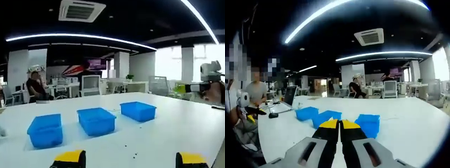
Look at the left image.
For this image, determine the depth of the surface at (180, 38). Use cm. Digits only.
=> 360
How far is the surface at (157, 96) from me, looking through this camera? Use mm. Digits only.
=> 1180
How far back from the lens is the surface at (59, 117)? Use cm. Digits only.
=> 44
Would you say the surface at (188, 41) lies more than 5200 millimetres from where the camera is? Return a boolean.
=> False
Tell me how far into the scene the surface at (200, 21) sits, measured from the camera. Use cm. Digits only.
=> 201
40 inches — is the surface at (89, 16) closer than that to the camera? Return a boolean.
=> False
